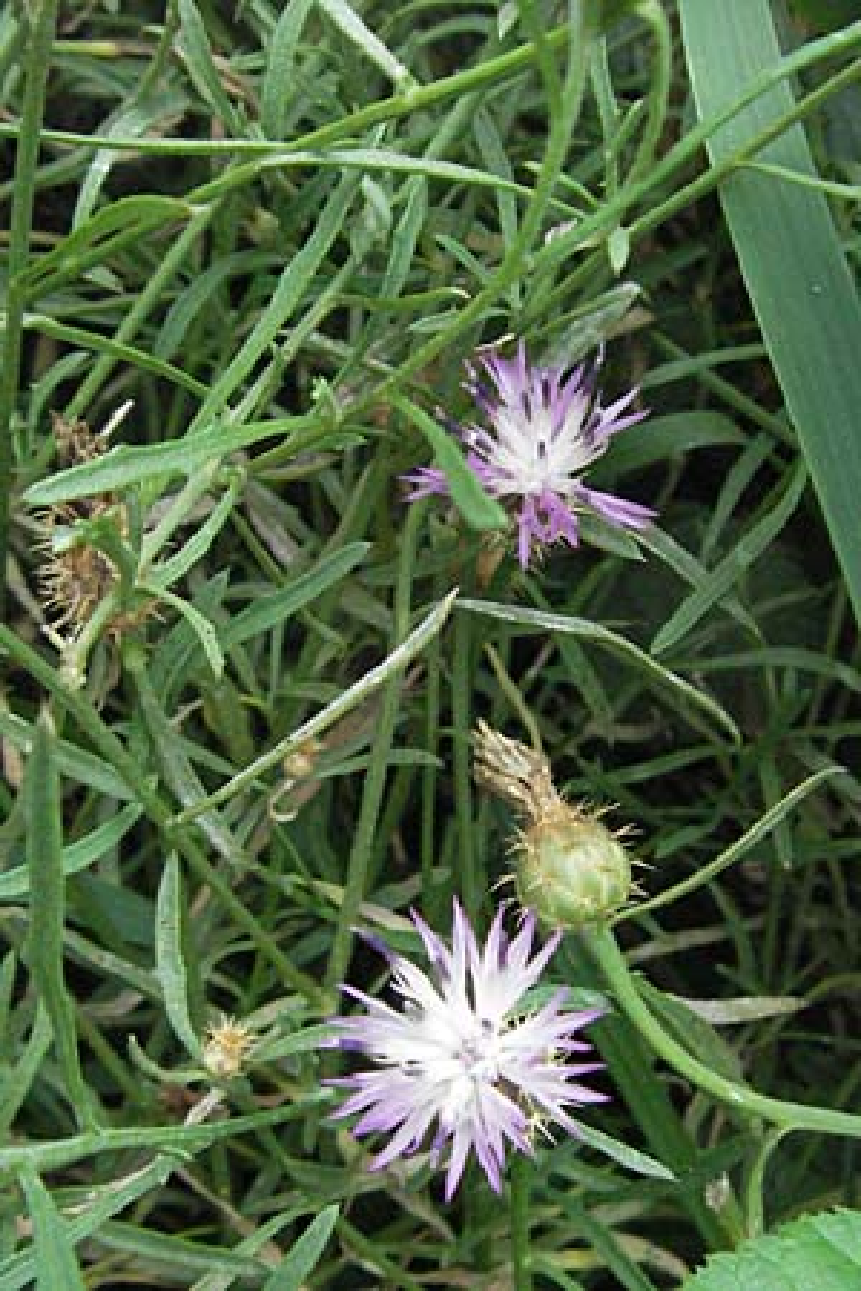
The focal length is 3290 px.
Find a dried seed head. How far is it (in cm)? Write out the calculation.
Location: (70, 546)
Edges: (73, 638), (84, 423)
Size in pixels = √((84 - 73)² + (638 - 423)²) = 215 px
Physical size ≈ 2.6 cm
Depth = focal length · physical size / size in pixels = 3290 · 2.6 / 215 = 39.8 cm
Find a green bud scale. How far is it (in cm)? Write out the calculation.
Location: (572, 867)
Edges: (538, 816), (607, 916)
Size in pixels = √((607 - 538)² + (916 - 816)²) = 121 px
Physical size ≈ 1.5 cm
Depth = focal length · physical size / size in pixels = 3290 · 1.5 / 121 = 40.8 cm
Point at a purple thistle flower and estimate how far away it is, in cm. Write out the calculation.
Location: (466, 1051)
Edges: (380, 1169), (552, 936)
Size in pixels = √((552 - 380)² + (1169 - 936)²) = 290 px
Physical size ≈ 3.4 cm
Depth = focal length · physical size / size in pixels = 3290 · 3.4 / 290 = 38.6 cm
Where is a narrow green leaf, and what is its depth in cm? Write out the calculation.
Location: (50, 908)
Edges: (41, 715), (78, 1123)
Size in pixels = √((78 - 41)² + (1123 - 715)²) = 410 px
Physical size ≈ 4.4 cm
Depth = focal length · physical size / size in pixels = 3290 · 4.4 / 410 = 35.3 cm
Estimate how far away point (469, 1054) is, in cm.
38.6
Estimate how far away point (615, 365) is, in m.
0.519
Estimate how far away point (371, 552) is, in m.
0.486
